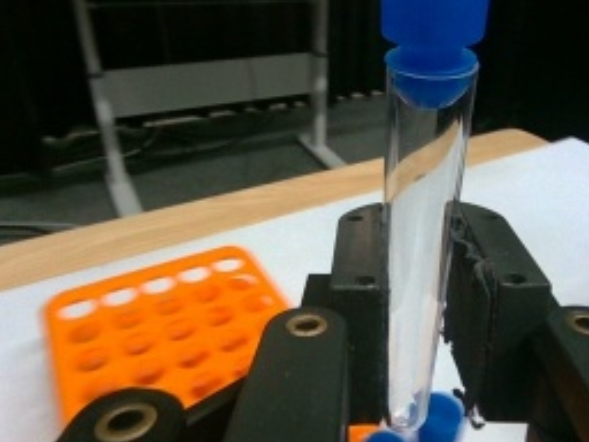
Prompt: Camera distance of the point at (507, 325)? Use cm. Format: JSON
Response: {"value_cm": 7.2}

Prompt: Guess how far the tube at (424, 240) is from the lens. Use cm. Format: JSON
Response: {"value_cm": 7.9}

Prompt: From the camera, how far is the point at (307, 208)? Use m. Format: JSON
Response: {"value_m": 0.527}

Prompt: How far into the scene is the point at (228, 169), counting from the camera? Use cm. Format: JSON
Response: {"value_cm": 194.1}

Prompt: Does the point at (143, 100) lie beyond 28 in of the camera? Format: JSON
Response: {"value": true}

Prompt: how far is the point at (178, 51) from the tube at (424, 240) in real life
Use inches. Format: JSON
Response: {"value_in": 81.6}

